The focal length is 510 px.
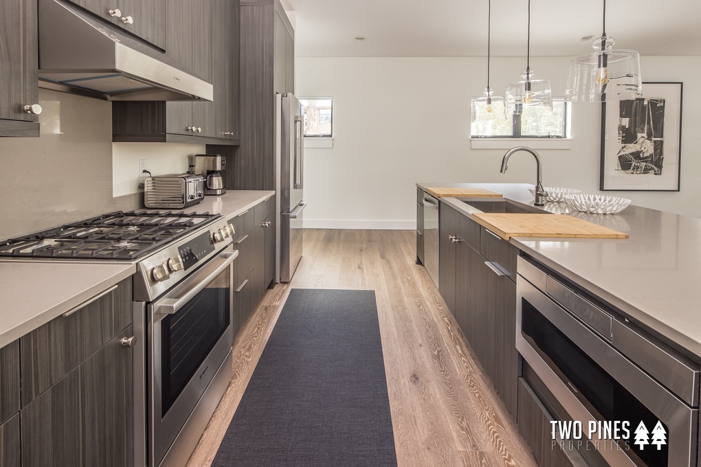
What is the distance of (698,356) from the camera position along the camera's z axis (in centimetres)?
84

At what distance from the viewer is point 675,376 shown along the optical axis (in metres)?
0.93

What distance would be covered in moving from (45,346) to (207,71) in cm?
250

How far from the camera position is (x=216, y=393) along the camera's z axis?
7.11 ft

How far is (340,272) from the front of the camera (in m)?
4.82

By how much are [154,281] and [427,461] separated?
114cm

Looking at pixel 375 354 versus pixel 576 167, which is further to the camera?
pixel 576 167

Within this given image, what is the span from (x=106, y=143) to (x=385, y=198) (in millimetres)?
5490

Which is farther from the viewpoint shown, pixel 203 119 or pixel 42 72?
pixel 203 119

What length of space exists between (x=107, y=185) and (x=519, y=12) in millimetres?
4394

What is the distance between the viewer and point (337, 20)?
5.48 meters

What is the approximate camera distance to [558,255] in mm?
1546

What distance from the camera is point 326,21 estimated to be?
551 cm

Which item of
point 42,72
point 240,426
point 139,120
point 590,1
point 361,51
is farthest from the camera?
point 361,51

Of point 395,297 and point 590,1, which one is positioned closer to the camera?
point 395,297

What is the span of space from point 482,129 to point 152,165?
562 cm

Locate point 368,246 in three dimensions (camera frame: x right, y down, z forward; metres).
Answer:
(0.23, 0.16, 6.26)

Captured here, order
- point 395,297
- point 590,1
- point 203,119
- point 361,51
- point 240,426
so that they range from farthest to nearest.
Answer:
point 361,51, point 590,1, point 395,297, point 203,119, point 240,426

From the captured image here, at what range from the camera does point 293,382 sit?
2.44 meters

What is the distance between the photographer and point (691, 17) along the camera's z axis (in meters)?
5.34

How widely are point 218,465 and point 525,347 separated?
3.78 ft

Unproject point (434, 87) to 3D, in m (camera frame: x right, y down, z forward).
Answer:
(1.24, -2.14, 7.41)

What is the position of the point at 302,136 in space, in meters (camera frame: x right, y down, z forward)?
(-0.45, -0.92, 4.78)
